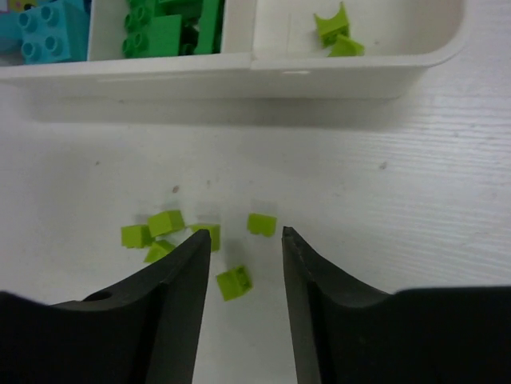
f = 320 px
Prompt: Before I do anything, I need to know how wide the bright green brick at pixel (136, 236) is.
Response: 1.9 cm

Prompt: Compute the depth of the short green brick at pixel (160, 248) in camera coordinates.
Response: 20.1 cm

